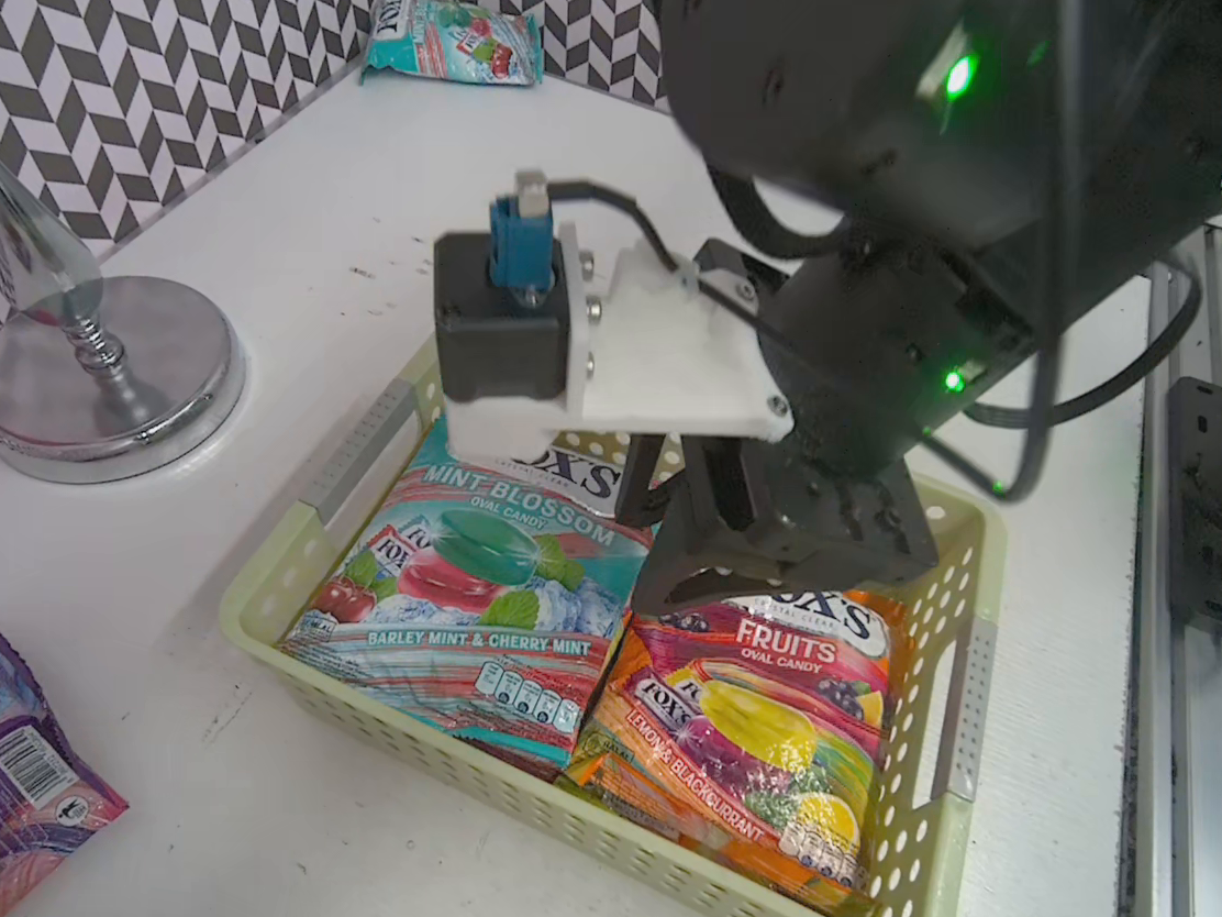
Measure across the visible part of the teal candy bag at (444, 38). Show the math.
Physical size ~ 14.3 cm
Endpoints: (374, 31), (540, 49)
Apparent size = sqrt((540 - 374)**2 + (49 - 31)**2) = 167 px
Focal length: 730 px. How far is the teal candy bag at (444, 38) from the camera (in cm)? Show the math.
Distance = focal length * physical size / apparent size = 730 * 14.3 / 167 = 62.5 cm
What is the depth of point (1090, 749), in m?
0.370
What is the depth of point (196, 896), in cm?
31.3
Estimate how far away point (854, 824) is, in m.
0.288
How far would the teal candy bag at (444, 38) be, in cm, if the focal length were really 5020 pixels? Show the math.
Distance = focal length * physical size / apparent size = 5020 * 14.3 / 167 = 429.9 cm
